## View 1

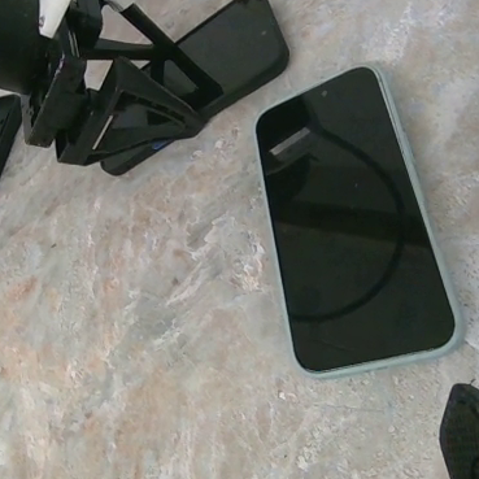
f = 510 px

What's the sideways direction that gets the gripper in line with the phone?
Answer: right
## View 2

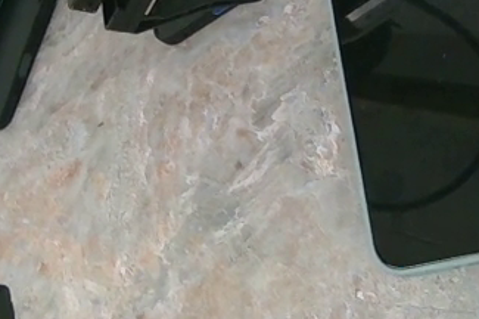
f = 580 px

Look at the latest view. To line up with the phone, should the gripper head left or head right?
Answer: right
